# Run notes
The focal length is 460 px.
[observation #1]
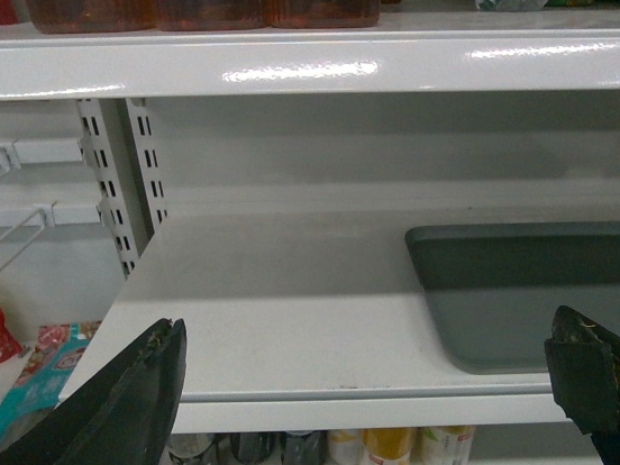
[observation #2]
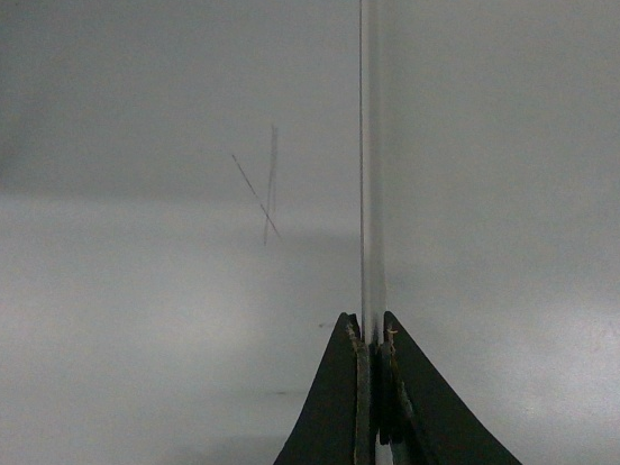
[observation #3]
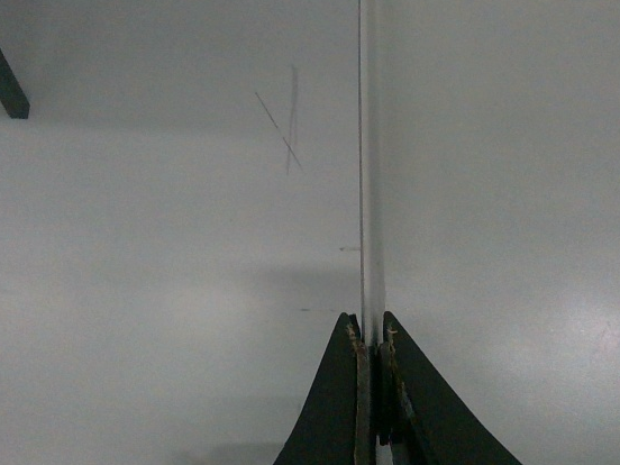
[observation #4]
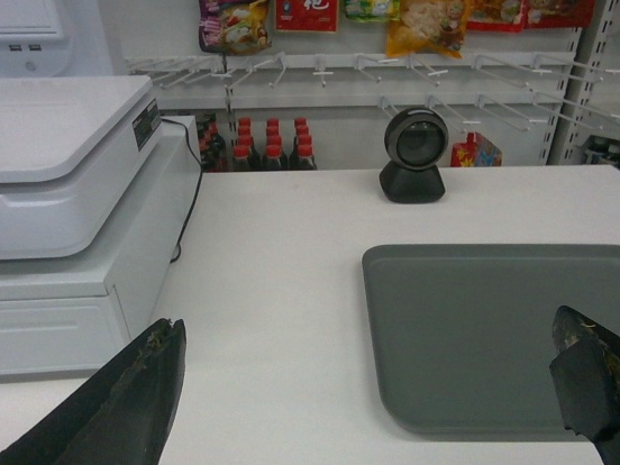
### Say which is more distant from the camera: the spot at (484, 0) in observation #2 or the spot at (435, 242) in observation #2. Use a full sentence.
Between the spot at (435, 242) in observation #2 and the spot at (484, 0) in observation #2, the one that lies farther from the camera is the spot at (484, 0) in observation #2.

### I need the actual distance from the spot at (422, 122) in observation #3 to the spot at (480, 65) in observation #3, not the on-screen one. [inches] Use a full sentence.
The straight-line distance between the spot at (422, 122) in observation #3 and the spot at (480, 65) in observation #3 is 1.7 inches.

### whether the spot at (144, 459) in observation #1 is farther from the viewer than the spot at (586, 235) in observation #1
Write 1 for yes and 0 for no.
0

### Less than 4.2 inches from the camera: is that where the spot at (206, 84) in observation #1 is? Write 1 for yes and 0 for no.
0

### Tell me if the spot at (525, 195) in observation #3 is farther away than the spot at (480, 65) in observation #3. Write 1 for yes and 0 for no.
1

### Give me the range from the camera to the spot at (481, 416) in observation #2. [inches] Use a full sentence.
The spot at (481, 416) in observation #2 appears at a camera distance of 3.5 inches.

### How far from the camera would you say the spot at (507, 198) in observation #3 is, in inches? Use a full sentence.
The spot at (507, 198) in observation #3 appears at a camera distance of 9.2 inches.

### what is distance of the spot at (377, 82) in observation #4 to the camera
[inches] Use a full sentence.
The spot at (377, 82) in observation #4 lies at roughly 44.1 inches from the camera.

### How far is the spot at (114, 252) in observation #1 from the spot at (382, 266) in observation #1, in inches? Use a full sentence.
The vector from the spot at (114, 252) in observation #1 to the spot at (382, 266) in observation #1 has a length of 16.7 inches.

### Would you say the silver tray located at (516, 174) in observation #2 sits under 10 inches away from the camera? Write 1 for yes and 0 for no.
1

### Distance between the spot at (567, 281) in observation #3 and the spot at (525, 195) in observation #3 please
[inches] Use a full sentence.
The real-world distance between the spot at (567, 281) in observation #3 and the spot at (525, 195) in observation #3 is approximately 2.0 inches.

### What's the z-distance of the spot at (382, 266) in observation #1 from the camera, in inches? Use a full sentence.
The z-distance from the camera to the spot at (382, 266) in observation #1 is 21.7 inches.

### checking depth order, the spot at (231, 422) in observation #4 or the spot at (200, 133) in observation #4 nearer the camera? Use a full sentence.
Of the spot at (231, 422) in observation #4 and the spot at (200, 133) in observation #4, the shallower in depth is the spot at (231, 422) in observation #4.

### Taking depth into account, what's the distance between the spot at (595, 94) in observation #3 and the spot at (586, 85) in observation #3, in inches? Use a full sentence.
The segment joining the spot at (595, 94) in observation #3 and the spot at (586, 85) in observation #3 has a length of 0.4 inches.

